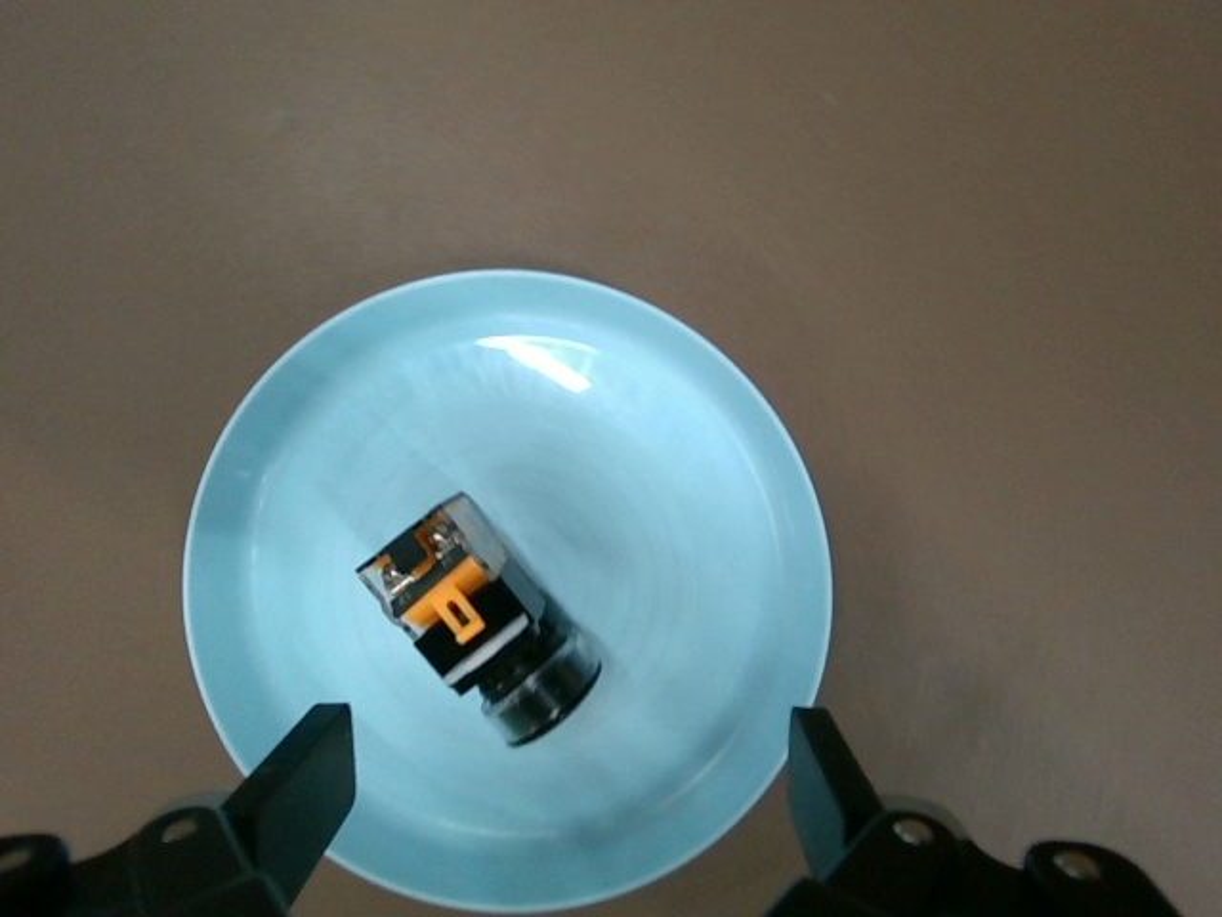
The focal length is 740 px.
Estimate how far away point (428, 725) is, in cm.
23.0
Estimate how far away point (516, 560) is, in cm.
21.8
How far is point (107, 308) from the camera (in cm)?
22.6
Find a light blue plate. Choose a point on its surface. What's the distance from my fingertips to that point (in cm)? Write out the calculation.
Where the fingertips would meet: pixel (570, 746), depth ≈ 16.4 cm
Light blue plate: pixel (638, 472), depth ≈ 22.4 cm
Forward = object depth − fingertip depth = 22.4 − 16.4 = 6.0 cm
Right of the fingertips ≈ 1.7 cm
Down from the fingertips ≈ -6.0 cm
Total distance = √(forward² + right² + down²) = √(6.0² + 1.7² + (-6.0)²) = 8.7 cm
